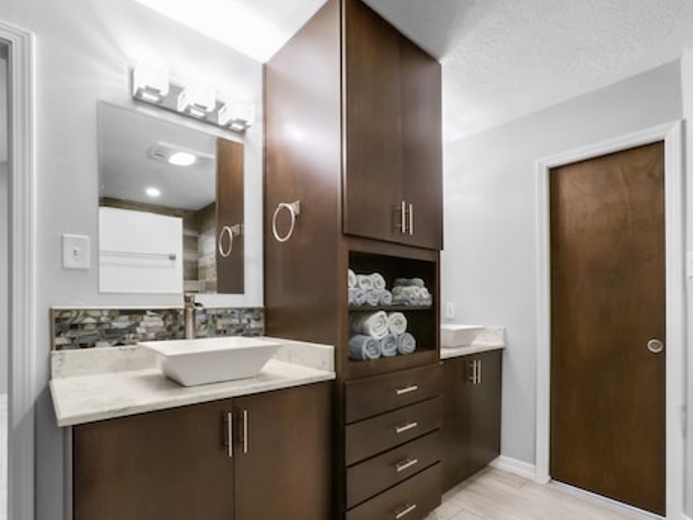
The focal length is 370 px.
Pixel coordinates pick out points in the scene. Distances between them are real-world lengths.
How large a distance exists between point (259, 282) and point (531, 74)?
190 centimetres

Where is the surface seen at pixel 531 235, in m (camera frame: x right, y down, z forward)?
(1.21, -0.14, 2.46)

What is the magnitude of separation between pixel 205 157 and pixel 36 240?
750 millimetres

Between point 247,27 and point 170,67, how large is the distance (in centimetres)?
40

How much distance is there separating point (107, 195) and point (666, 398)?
283cm

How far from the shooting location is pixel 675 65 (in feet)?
6.74

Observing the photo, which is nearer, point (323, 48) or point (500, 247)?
point (323, 48)

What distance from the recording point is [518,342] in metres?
2.46

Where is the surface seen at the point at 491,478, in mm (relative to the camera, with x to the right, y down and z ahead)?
(960, 1449, 2294)

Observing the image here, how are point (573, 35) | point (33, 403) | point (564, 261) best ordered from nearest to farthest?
1. point (33, 403)
2. point (573, 35)
3. point (564, 261)

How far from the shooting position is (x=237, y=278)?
5.88 feet

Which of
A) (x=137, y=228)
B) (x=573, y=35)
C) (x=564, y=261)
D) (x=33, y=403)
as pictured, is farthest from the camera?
(x=564, y=261)

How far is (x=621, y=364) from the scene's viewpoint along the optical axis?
6.83 ft

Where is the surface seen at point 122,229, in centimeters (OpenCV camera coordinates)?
(-91, -11, 152)

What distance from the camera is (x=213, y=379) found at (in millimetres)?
1185

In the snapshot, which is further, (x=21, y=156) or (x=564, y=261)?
(x=564, y=261)

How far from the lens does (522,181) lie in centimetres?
257

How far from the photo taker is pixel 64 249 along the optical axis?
1371 mm

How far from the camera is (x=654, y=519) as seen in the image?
1.85m

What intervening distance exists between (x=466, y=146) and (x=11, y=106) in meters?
2.63

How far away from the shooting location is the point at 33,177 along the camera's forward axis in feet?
4.34

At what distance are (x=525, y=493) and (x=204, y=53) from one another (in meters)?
2.94

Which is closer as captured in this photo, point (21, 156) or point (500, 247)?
point (21, 156)
